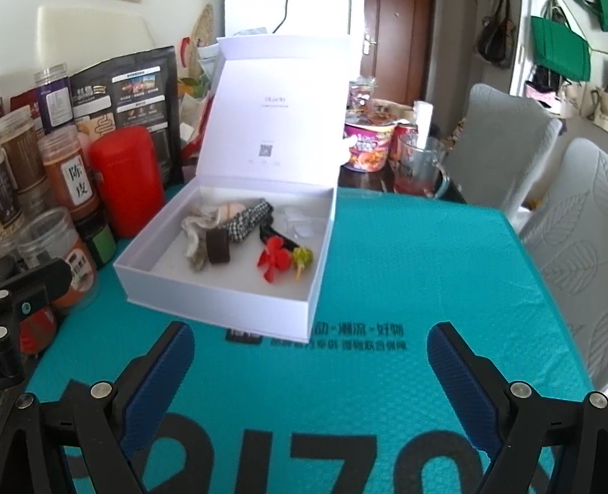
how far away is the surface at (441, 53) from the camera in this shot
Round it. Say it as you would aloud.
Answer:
two hundred seventy-eight centimetres
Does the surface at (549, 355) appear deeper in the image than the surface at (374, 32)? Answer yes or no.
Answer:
no
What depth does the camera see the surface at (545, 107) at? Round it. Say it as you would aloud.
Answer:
one hundred twenty-nine centimetres
